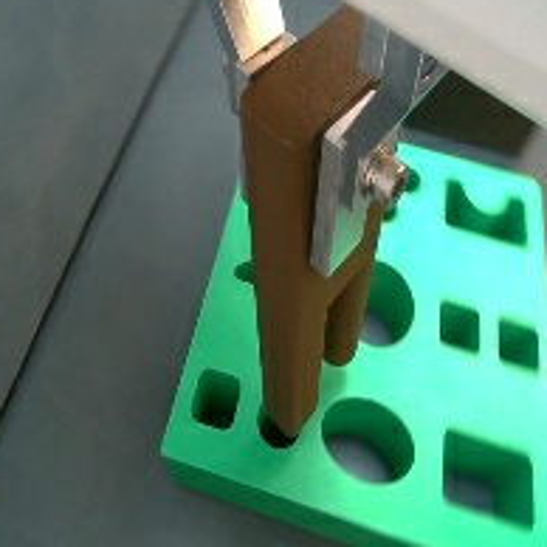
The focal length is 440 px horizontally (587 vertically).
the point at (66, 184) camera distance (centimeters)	36.1
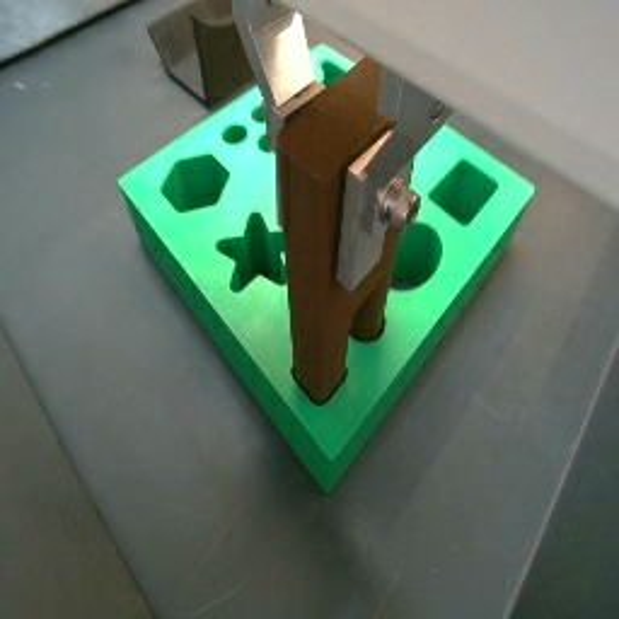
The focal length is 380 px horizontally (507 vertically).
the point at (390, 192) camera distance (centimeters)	11.5
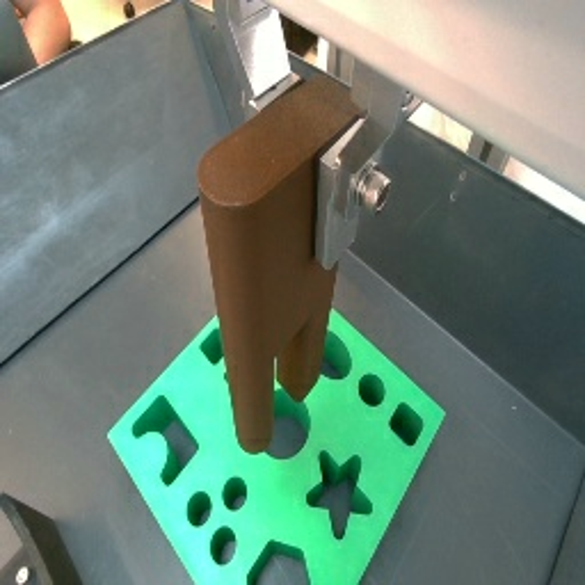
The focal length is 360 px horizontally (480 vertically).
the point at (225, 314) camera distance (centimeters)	13.3
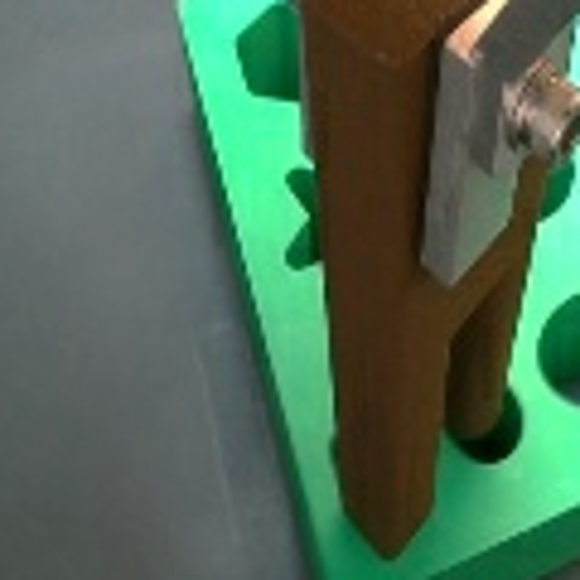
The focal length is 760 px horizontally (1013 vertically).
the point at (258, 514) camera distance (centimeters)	29.6
